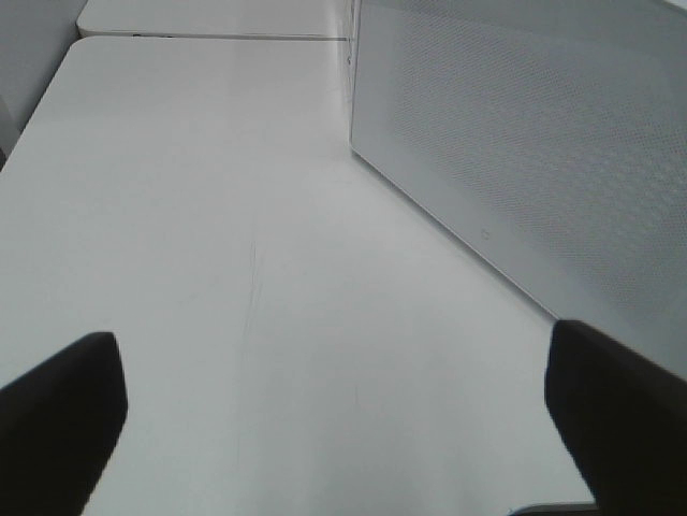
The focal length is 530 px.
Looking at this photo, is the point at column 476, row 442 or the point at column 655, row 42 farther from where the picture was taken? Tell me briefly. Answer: The more distant is the point at column 476, row 442.
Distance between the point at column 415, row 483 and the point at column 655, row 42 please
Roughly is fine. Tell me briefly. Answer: My estimate is 11 inches.
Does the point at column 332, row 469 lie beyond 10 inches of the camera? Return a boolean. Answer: true
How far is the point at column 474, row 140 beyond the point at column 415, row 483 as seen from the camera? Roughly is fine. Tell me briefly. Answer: Something like 3 inches.
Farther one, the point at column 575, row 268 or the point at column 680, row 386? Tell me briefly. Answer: The point at column 575, row 268 is more distant.
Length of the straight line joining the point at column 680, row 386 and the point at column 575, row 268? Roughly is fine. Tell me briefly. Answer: I get 12 inches.
